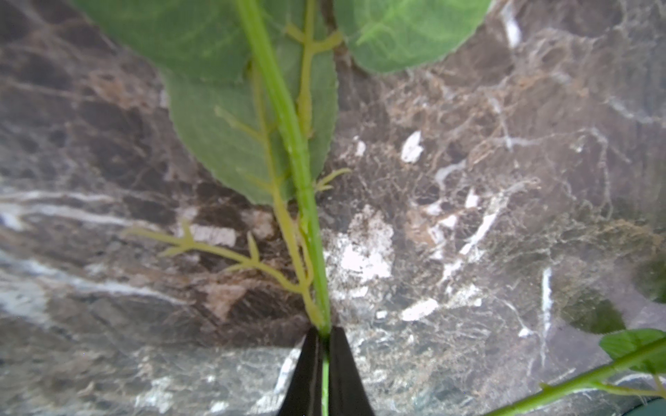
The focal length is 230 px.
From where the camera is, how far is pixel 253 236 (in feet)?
0.209

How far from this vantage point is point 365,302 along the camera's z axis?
0.271ft

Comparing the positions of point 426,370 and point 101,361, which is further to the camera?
point 426,370

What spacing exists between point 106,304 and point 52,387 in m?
0.035

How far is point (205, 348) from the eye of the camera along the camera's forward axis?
0.075 m

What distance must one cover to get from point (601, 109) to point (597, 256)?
0.066m

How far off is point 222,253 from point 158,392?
0.057m

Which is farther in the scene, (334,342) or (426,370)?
(426,370)

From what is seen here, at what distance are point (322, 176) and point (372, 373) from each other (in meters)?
0.086

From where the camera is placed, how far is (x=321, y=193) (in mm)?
64

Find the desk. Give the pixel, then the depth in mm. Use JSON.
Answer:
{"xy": [505, 215], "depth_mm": 82}

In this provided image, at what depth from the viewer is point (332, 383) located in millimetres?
66

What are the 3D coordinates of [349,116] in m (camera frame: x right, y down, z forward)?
(0.006, -0.021, 0.058)

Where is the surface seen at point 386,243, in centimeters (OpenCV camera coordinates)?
(2.0, 1.1, 7.5)

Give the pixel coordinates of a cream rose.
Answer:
[299, 162]

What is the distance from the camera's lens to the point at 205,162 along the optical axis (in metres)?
0.055

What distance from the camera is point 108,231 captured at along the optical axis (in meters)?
0.056

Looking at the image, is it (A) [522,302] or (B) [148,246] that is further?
(A) [522,302]

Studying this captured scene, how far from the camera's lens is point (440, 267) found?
0.278ft
